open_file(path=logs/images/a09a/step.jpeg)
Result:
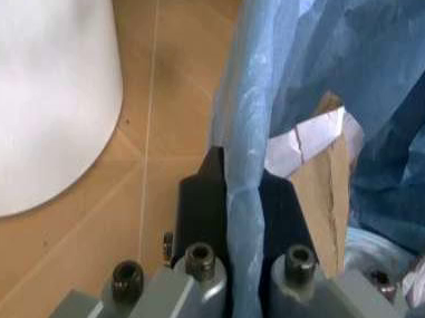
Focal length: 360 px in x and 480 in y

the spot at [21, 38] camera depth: 0.369 m.
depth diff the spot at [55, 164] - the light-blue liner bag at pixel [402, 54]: 0.307 m.
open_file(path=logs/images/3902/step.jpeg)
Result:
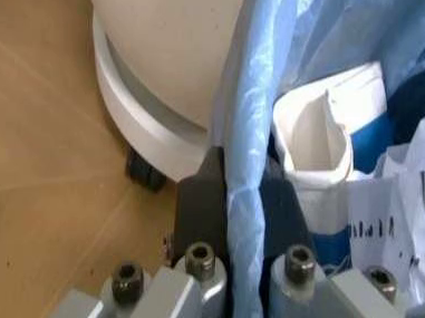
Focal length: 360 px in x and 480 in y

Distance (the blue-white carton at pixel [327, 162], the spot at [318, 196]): 0.018 m.
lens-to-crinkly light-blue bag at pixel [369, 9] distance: 0.175 m.
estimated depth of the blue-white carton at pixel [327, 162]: 0.165 m.
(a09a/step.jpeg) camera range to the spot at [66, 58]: 0.430 m.
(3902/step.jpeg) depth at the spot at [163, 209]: 0.473 m.
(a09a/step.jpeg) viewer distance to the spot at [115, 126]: 0.584 m.
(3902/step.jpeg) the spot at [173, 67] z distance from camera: 0.316 m.
